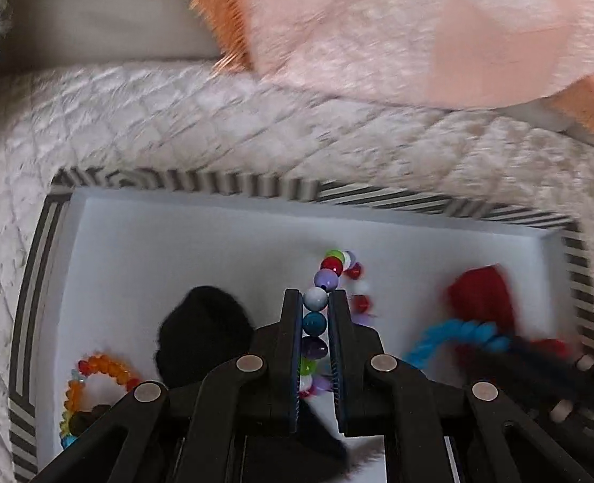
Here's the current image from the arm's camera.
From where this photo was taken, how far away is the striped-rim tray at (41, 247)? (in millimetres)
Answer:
~136 mm
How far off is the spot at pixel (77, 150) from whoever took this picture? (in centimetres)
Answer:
~19.9 cm
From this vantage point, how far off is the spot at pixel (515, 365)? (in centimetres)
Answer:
~10.6 cm
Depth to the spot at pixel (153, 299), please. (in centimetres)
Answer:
~16.1 cm
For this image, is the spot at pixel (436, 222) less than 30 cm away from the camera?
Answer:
yes
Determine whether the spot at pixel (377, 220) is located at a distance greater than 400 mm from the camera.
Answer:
no
